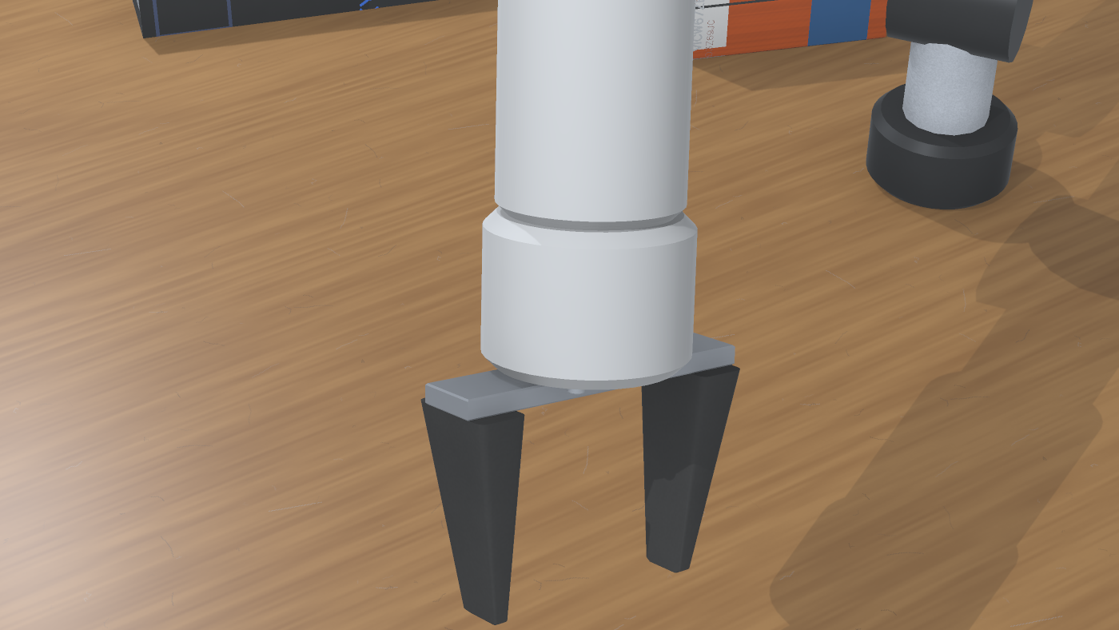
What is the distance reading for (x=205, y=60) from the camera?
3.652 ft

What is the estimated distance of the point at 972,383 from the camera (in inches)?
35.75

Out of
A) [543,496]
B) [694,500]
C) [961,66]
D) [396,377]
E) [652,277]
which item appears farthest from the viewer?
[961,66]

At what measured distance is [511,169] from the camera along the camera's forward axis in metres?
0.57

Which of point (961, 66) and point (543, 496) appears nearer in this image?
point (543, 496)

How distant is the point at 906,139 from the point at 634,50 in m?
0.47

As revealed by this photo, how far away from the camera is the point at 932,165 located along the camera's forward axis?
3.263ft

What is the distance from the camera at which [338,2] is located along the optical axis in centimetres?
115.1

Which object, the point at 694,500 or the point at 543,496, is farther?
the point at 543,496

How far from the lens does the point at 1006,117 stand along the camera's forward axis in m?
1.01

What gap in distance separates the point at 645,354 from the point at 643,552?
0.26 metres

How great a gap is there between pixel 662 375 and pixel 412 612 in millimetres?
247

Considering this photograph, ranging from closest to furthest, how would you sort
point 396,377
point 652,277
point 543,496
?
point 652,277
point 543,496
point 396,377

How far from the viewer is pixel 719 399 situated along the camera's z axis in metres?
0.62

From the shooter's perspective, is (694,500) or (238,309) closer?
(694,500)

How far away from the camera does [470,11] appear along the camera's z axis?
1.16 meters

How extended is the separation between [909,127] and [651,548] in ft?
1.37

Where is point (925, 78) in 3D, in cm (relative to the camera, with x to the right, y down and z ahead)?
(16.9, -10.9, 98.9)

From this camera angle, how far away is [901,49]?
1133mm

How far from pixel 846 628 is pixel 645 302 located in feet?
0.86

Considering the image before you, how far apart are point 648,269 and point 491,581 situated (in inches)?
3.80

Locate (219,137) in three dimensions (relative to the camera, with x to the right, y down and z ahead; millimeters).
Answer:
(-168, -88, 1054)

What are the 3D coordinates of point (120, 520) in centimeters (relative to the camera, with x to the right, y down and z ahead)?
(-17.1, 8.0, 83.2)
